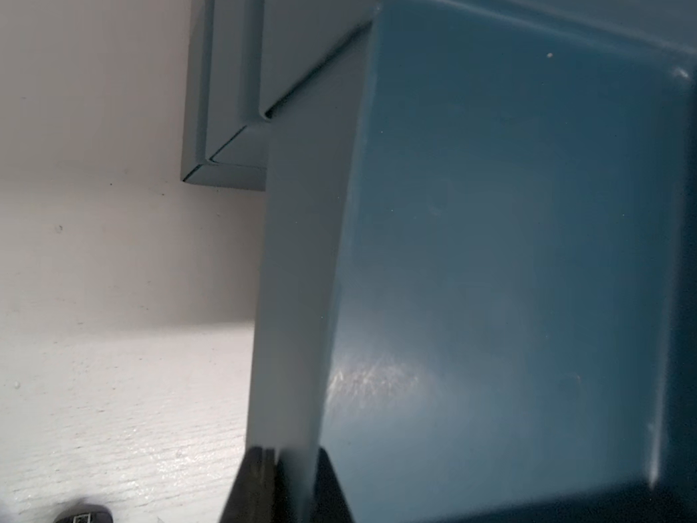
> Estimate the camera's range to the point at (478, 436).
It's about 18.2 centimeters away.
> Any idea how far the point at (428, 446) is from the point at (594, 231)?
About 10.2 centimeters, straight-line.
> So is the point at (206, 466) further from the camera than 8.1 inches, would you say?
yes
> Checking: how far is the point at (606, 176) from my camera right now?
The depth is 19.1 centimeters.
